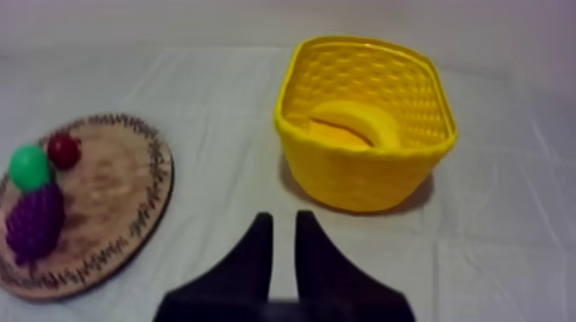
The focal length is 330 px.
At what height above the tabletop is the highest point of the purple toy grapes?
51 millimetres.
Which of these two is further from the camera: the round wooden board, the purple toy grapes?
The round wooden board.
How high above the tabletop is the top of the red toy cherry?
42 millimetres.
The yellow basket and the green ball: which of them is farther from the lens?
The yellow basket.
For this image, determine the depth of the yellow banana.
455 millimetres.
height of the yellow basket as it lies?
108 millimetres.
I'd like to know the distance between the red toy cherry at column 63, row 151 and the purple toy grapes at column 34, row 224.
128 millimetres.
